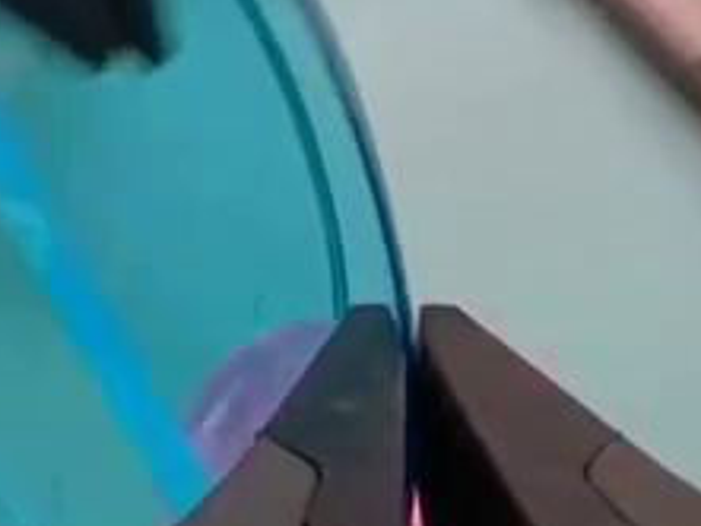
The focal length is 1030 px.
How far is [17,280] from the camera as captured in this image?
0.562 feet

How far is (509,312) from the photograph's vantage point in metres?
0.46

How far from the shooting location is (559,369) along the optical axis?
43.6cm

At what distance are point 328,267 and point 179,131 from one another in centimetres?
3.0

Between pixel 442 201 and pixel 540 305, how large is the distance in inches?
3.11

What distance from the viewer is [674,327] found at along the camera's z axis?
0.46 m

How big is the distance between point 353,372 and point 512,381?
0.01 meters

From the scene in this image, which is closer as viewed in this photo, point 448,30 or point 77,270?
point 77,270

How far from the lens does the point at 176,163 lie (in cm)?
14.8

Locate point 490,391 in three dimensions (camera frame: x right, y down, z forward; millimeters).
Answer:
(11, 10, 85)

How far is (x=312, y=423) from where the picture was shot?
7.8 cm

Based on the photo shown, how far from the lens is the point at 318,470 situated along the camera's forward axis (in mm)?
71

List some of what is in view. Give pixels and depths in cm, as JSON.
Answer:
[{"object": "held plate", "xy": [87, 188], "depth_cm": 15.8}]

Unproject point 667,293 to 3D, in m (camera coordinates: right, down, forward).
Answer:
(0.142, 0.013, 0.473)

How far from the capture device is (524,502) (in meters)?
0.07
